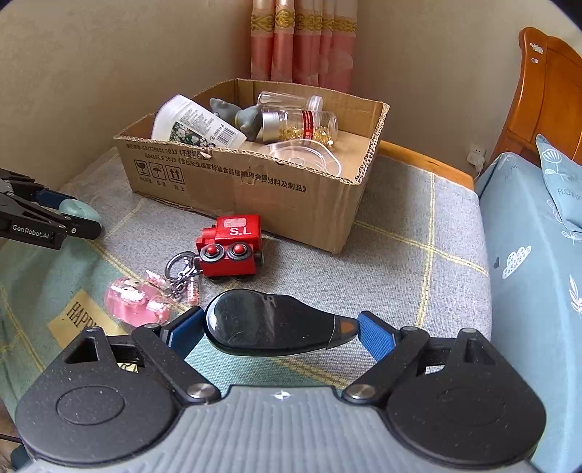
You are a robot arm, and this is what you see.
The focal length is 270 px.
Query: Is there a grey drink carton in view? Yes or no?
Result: no
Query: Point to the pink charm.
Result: (140, 304)
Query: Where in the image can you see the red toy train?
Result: (231, 251)
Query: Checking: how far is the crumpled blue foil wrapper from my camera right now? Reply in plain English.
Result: This image doesn't seem to have a crumpled blue foil wrapper in it.
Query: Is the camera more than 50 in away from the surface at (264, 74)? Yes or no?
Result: no
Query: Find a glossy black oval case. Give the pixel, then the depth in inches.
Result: (269, 321), 4.9 in
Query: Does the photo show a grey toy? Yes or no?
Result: yes
